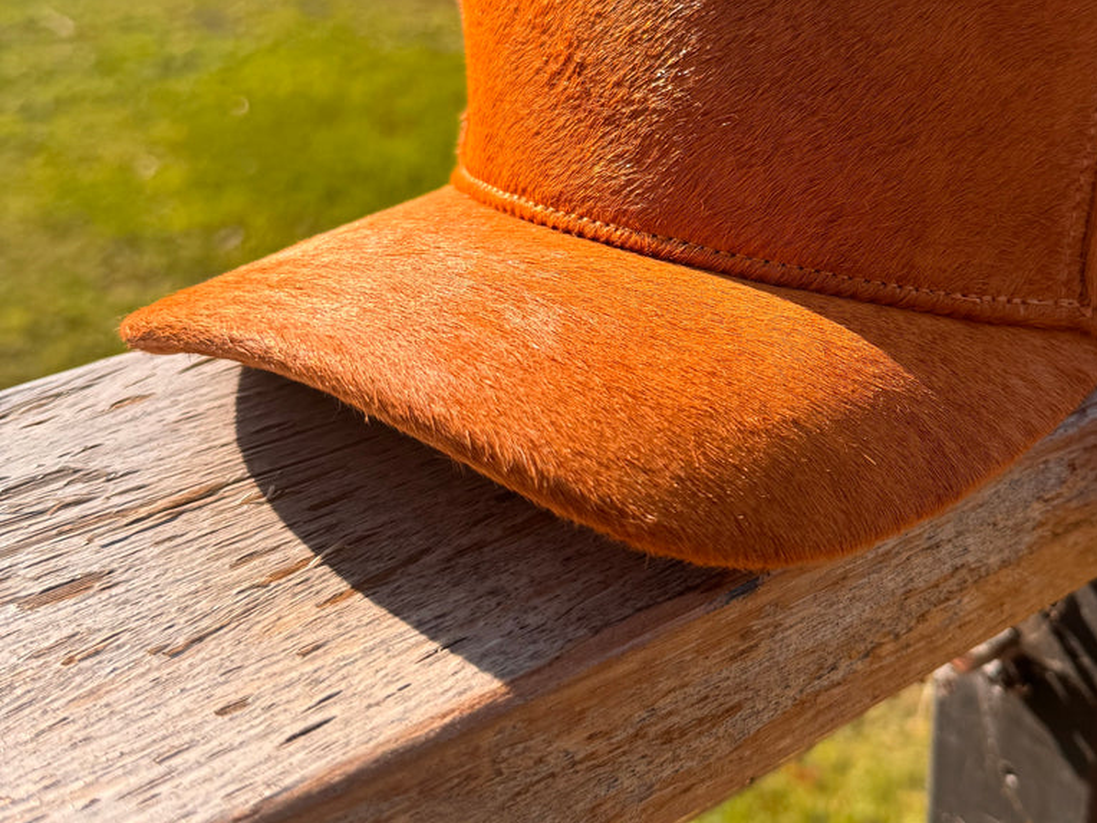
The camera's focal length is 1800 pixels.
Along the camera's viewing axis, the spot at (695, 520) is 30.0 centimeters out.
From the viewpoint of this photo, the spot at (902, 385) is 33.0 centimeters away.
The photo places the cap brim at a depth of 31.5 centimeters.
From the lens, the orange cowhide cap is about 35.1 centimeters away.
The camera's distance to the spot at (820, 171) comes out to 35.2 centimeters.
